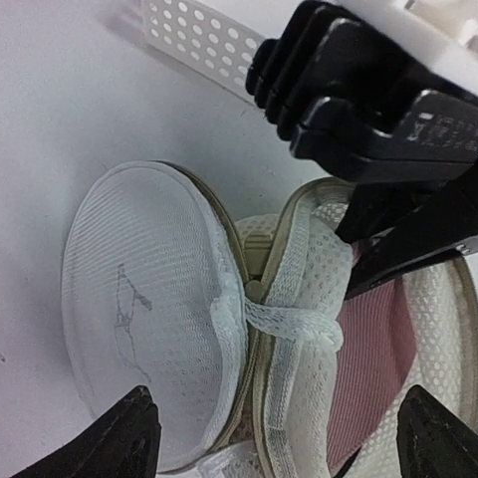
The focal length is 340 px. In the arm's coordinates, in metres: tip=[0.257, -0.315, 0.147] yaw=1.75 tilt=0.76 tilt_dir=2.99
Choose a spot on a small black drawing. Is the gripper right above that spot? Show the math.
Small black drawing: pixel (127, 294)
Where the gripper would land: (265, 398)
Offset right in the image ≈ -0.054 m
Offset up in the image ≈ 0.038 m
Image right, in the arm's axes = (cos(yaw), sin(yaw)) = (cos(1.75), sin(1.75)) = (-0.178, 0.984)
Image up, in the arm's axes = (-sin(yaw), cos(yaw)) = (-0.984, -0.178)
Move = offset right × image right + offset up × image up = -0.054 × (-0.178, 0.984) + 0.038 × (-0.984, -0.178) = (-0.028, -0.060) m
Goal = tip + move = (0.257, -0.315) + (-0.028, -0.060) = (0.229, -0.375) m
Length of the move = √((-0.028)² + (-0.060)²) = 0.066 m
Lined up (within 0.02 m)? 0.066 ≥ 0.02, so no
